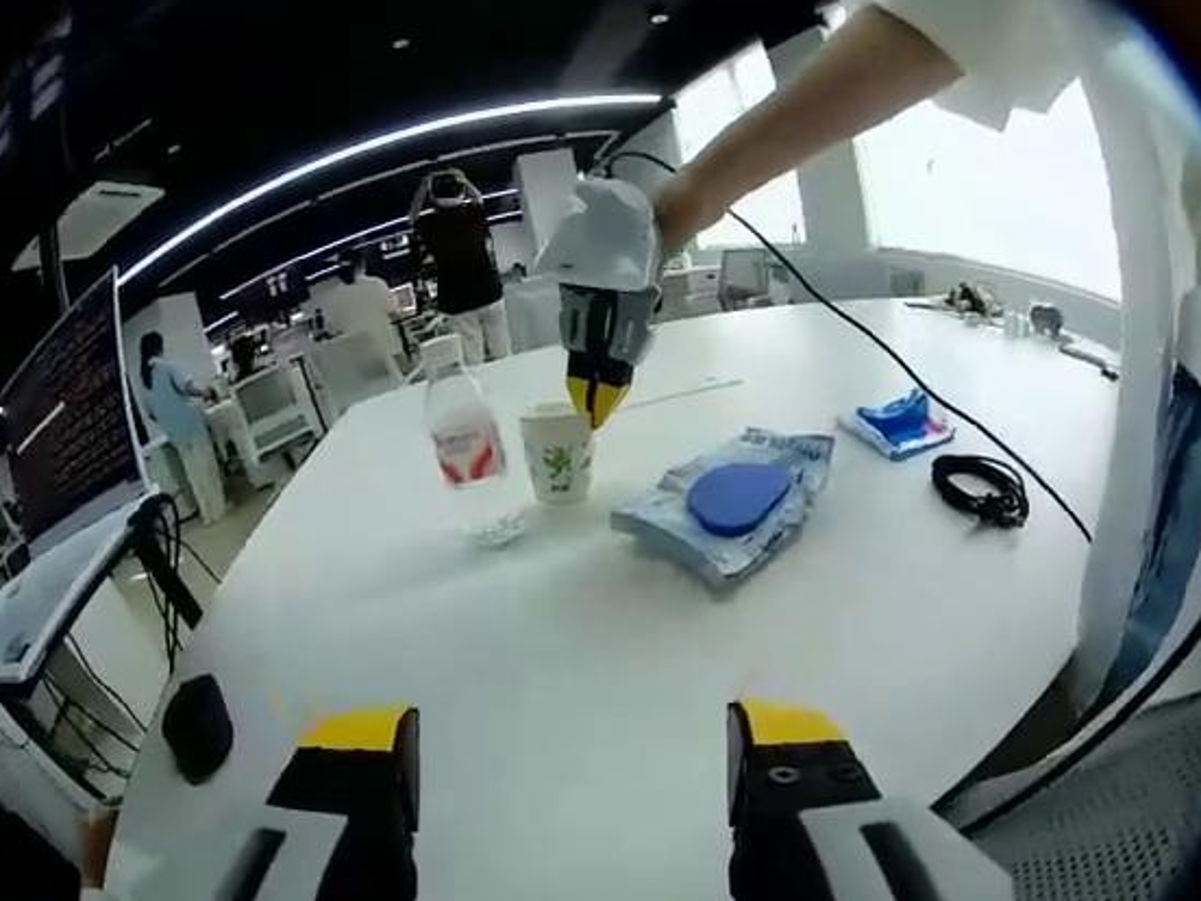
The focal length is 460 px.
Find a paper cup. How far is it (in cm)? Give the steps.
Location: (555, 434)
Endpoints: (556, 403), (556, 503)
Size in pixels = 503 - 403 = 100 px
Physical size ≈ 8.8 cm
Distance from the camera = focal length * physical size / size in pixels = 460 * 8.8 / 100 = 40.5 cm
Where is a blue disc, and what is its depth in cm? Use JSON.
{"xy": [729, 499], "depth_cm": 35.6}
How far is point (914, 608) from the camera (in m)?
0.228
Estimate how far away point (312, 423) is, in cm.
260.8
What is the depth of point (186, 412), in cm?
243.7
